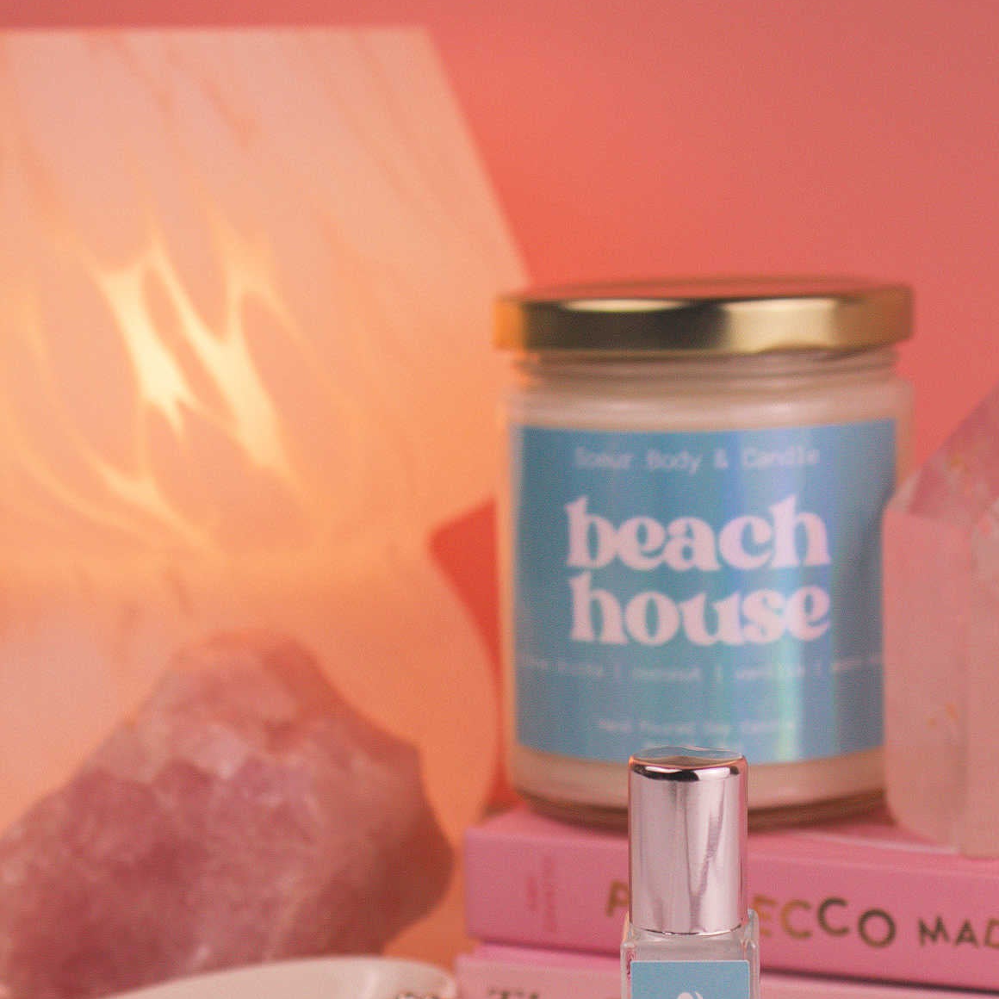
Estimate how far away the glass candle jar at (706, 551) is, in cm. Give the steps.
Opposite edges: (757, 281), (757, 821)
True size ≈ 9.3 cm
Apparent size = 821 - 281 = 540 px
Focal length ≈ 3910 px
Depth = focal length × true size / apparent size = 3910 × 9.3 / 540 = 67.3 cm
